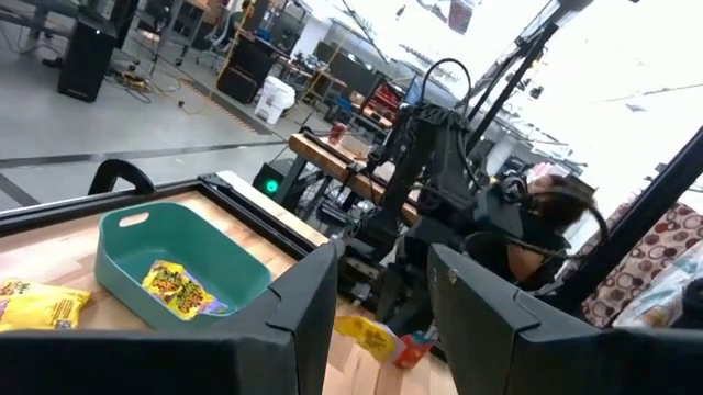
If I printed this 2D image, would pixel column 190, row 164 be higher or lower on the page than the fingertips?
higher
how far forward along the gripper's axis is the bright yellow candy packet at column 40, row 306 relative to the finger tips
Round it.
approx. 20 centimeters
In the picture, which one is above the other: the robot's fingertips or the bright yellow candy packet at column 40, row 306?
the robot's fingertips
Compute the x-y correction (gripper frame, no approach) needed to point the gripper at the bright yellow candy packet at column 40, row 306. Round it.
33 centimeters to the left, 17 centimeters down
